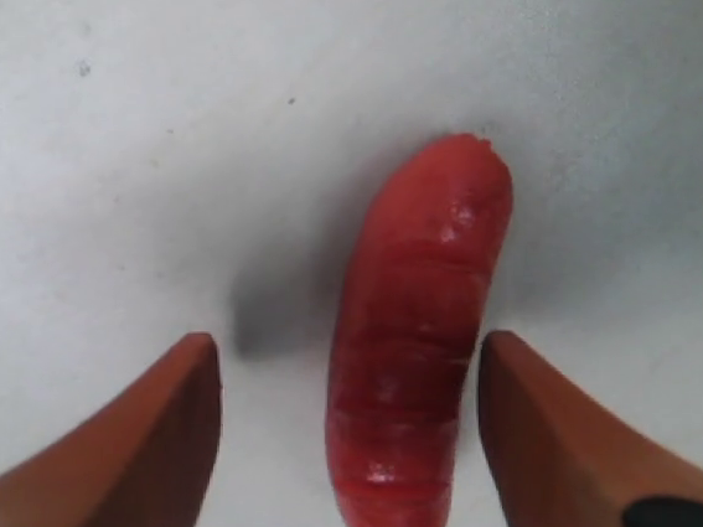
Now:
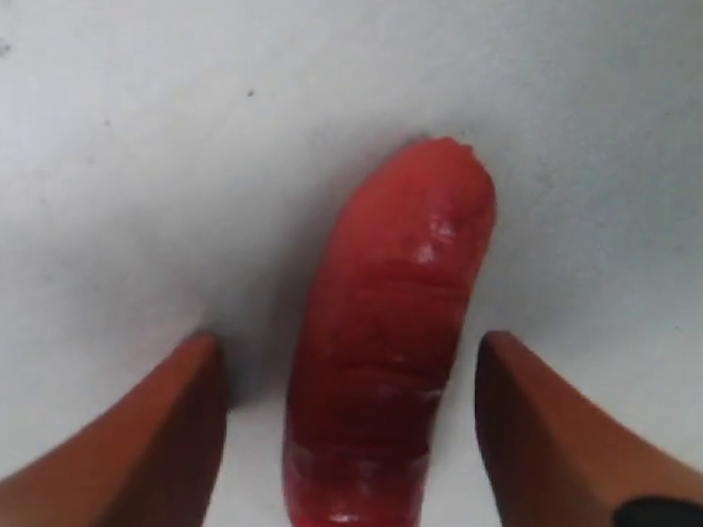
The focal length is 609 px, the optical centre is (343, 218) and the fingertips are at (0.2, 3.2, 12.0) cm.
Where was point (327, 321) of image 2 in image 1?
[363, 295]
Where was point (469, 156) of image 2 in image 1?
[487, 150]
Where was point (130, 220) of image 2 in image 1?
[188, 213]
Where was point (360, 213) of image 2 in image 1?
[390, 200]
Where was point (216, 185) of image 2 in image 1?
[261, 180]
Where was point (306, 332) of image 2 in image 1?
[345, 305]
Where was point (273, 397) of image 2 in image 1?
[317, 366]
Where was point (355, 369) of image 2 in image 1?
[388, 338]
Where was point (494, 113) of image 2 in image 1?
[509, 110]
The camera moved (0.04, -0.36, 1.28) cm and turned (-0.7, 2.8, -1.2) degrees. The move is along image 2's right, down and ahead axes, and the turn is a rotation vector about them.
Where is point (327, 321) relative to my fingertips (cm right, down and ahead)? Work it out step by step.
In image 1: (363, 295)
Lens distortion: small
Corrected for the turn = (363, 295) rotated by (0.7, -2.8, 1.2) degrees = (332, 288)
Disparity in y = 288 - 321 = -33 px
Pixels from centre = 288 - 218 = 70 px
Depth = (focal length · move down - pixels from centre · move ahead) / disparity = (609 · (-0.36) - 70 · 1.28) / (-33) = (-219.24 - 89.6) / (-33) = -308.84 / (-33) = 9.4 cm
Right of the camera = (x - centre x) · depth / focal length = (327 - 343) · 9.4 / 609 = -0.2 cm
Down from the camera = (y - centre y) · depth / focal length = (321 - 218) · 9.4 / 609 = 1.6 cm
Offset = (right, down, depth) - fingertips = (-0.2, 1.6, 9.4) - (0.2, 3.2, 12.0) = (-0.4, -1.6, -2.6) cm
Between the fingers? no
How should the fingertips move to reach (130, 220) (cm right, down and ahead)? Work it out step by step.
In image 1: (188, 213)
Lens distortion: small
Corrected for the turn = (188, 213) rotated by (0.7, -2.8, 1.2) degrees = (156, 202)
Disparity in x = 156 - 130 = 26 px
Pixels from centre = 156 - 343 = -187 px
Depth = (focal length · move right - pixels from centre · move ahead) / disparity = (609 · 0.04 - (-187) · 1.28) / 26 = (24.36 - (-239.36)) / 26 = 263.72 / 26 = 10.1 cm
Right of the camera = (x - centre x) · depth / focal length = (130 - 343) · 10.1 / 609 = -3.5 cm
Down from the camera = (y - centre y) · depth / focal length = (220 - 218) · 10.1 / 609 = 0.0 cm
Offset = (right, down, depth) - fingertips = (-3.5, 0.0, 10.1) - (0.2, 3.2, 12.0) = (-3.7, -3.2, -1.9) cm
Between the fingers? no
